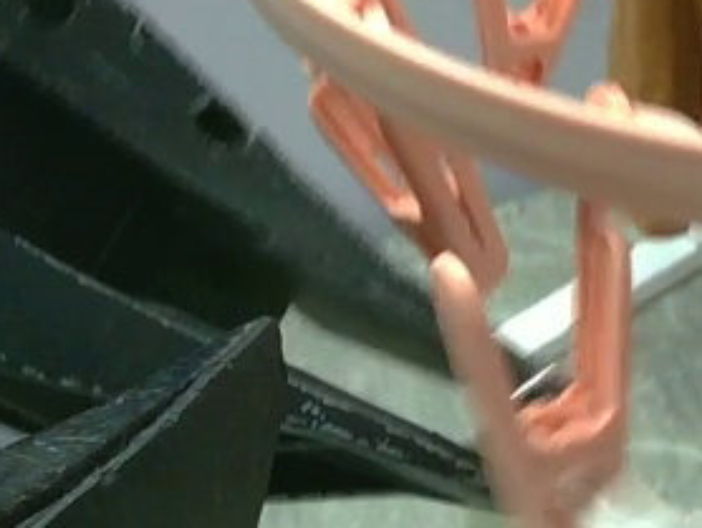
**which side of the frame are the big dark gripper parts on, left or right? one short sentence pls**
The big dark gripper parts are on the left.

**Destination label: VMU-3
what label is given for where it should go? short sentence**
The destination label is VMU-3.

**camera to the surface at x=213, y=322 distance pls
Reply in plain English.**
Depth: 18.6 centimeters.

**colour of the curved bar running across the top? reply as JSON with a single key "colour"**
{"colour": "pink"}

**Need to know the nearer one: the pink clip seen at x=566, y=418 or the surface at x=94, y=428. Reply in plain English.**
That's the surface at x=94, y=428.

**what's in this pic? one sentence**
A close-up of dark, worn gripper parts next to pink plastic clips and a curved pink bar, with a pale greenish surface behind them.

